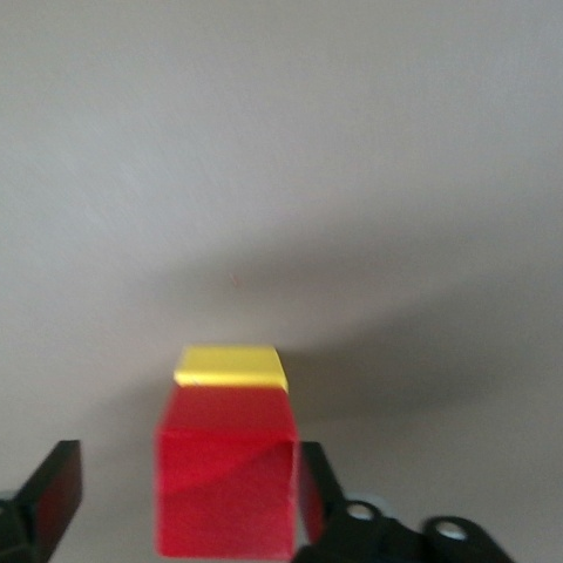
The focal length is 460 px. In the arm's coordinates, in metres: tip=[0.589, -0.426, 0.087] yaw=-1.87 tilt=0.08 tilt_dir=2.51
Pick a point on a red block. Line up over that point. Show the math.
Red block: at (226, 487)
Going straight down, the gripper lands at: (190, 453)
Error right in the image ≈ 0.014 m
Error up in the image ≈ -0.014 m
Image right, in the arm's axes = (cos(yaw), sin(yaw)) = (cos(-1.87), sin(-1.87)) = (-0.295, -0.956)
Image up, in the arm's axes = (-sin(yaw), cos(yaw)) = (0.956, -0.295)
Move = error right * image right + error up * image up = 0.014 * (-0.295, -0.956) + (-0.014) * (0.956, -0.295) = (-0.018, -0.009) m
Goal = tip + move = (0.589, -0.426) + (-0.018, -0.009) = (0.571, -0.435) m
Distance to move = sqrt((-0.018)^2 + (-0.009)^2) = 0.02012 m
Lined up already (within 0.02 m)? 0.02012 >= 0.02, so no
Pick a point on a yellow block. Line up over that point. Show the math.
Yellow block: at (230, 366)
Going straight down, the gripper lands at: (190, 453)
Error right in the image ≈ 0.015 m
Error up in the image ≈ 0.010 m
Image right, in the arm's axes = (cos(yaw), sin(yaw)) = (cos(-1.87), sin(-1.87)) = (-0.295, -0.956)
Image up, in the arm's axes = (-sin(yaw), cos(yaw)) = (0.956, -0.295)
Move = error right * image right + error up * image up = 0.015 * (-0.295, -0.956) + 0.010 * (0.956, -0.295) = (0.005, -0.017) m
Goal = tip + move = (0.589, -0.426) + (0.005, -0.017) = (0.594, -0.443) m
Distance to move = sqrt(0.005^2 + (-0.017)^2) = 0.018 m
Lined up already (within 0.02 m)? 0.018 < 0.02, so yes
